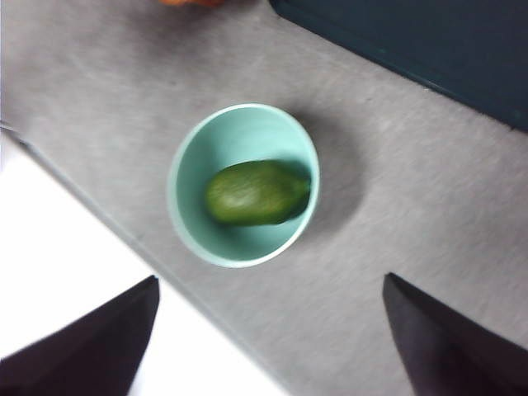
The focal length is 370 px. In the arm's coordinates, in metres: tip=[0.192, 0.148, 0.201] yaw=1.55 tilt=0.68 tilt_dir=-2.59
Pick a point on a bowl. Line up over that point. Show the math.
Bowl: pixel (240, 127)
Going straight down, the gripper lands at: (364, 277)
Error right in the picture ≈ -0.088 m
Error up in the picture ≈ 0.119 m
Picture right, in the arm's axes = (cos(yaw), sin(yaw)) = (cos(1.55), sin(1.55)) = (0.021, 1.000)
Picture up, in the arm's axes = (-sin(yaw), cos(yaw)) = (-1.000, 0.021)
Move = error right * picture right + error up * picture up = -0.088 * (0.021, 1.000) + 0.119 * (-1.000, 0.021) = (-0.121, -0.086) m
New position = tip + move = (0.192, 0.148) + (-0.121, -0.086) = (0.071, 0.062) m
Length of the move = sqrt((-0.121)^2 + (-0.086)^2) = 0.148 m
Lined up to begin with (within 0.02 m)? 0.148 >= 0.02, so no
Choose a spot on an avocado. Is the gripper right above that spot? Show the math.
Avocado: pixel (255, 191)
Going straight down, the gripper lands at: (364, 277)
Error right in the picture ≈ -0.070 m
Error up in the picture ≈ 0.062 m
Picture right, in the arm's axes = (cos(yaw), sin(yaw)) = (cos(1.55), sin(1.55)) = (0.021, 1.000)
Picture up, in the arm's axes = (-sin(yaw), cos(yaw)) = (-1.000, 0.021)
Move = error right * picture right + error up * picture up = -0.070 * (0.021, 1.000) + 0.062 * (-1.000, 0.021) = (-0.063, -0.069) m
New position = tip + move = (0.192, 0.148) + (-0.063, -0.069) = (0.129, 0.079) m
Length of the move = sqrt((-0.063)^2 + (-0.069)^2) = 0.093 m
Lined up (within 0.02 m)? 0.093 >= 0.02, so no
